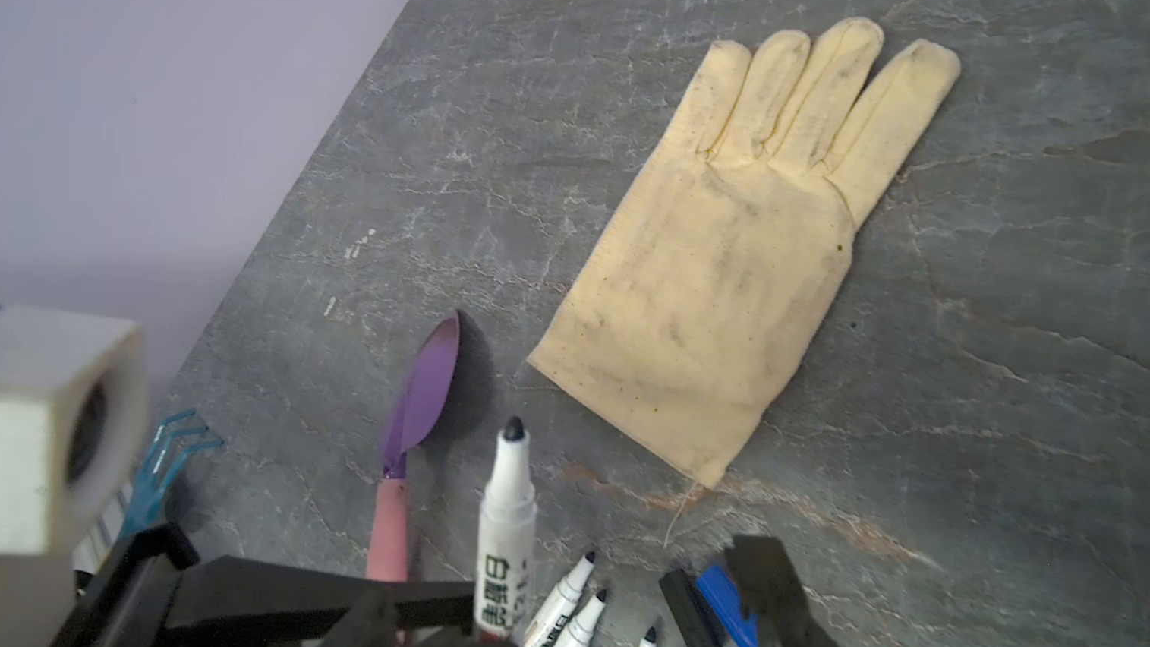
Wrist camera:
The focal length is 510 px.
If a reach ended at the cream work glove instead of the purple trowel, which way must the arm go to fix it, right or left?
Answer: Left
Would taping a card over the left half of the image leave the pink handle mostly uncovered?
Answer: No
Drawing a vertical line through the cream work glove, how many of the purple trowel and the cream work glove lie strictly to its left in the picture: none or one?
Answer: One
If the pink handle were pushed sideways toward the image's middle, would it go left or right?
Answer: Right
